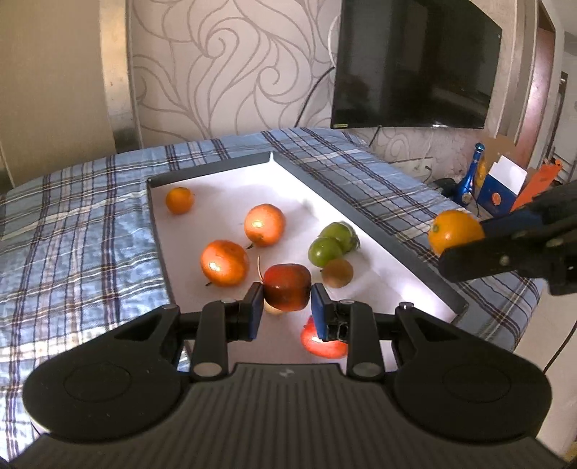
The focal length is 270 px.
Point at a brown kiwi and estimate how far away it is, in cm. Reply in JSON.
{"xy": [337, 273], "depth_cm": 21.2}
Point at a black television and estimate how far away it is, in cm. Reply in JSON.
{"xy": [415, 65], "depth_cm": 62.9}
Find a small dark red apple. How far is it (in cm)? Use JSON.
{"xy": [287, 287], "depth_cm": 14.9}
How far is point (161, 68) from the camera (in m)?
0.458
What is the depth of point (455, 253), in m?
0.120
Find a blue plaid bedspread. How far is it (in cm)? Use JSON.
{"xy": [72, 224], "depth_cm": 28.2}
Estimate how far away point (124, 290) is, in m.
0.211
